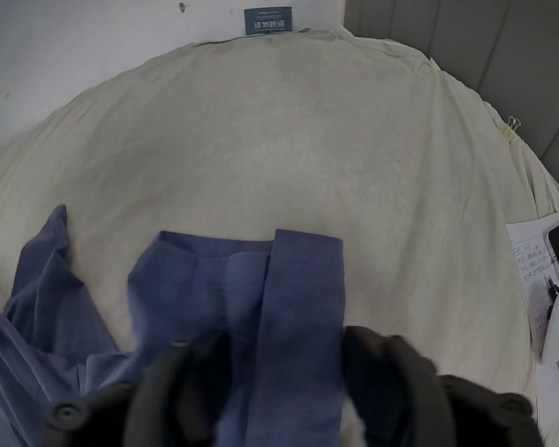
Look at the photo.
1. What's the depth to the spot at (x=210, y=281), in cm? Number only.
11.9
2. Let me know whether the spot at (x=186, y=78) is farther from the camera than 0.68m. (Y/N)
N
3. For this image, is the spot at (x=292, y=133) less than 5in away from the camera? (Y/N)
N
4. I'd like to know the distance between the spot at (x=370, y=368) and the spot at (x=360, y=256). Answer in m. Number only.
0.065
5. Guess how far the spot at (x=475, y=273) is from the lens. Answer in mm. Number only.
108
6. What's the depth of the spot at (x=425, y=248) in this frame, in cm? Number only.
11.9
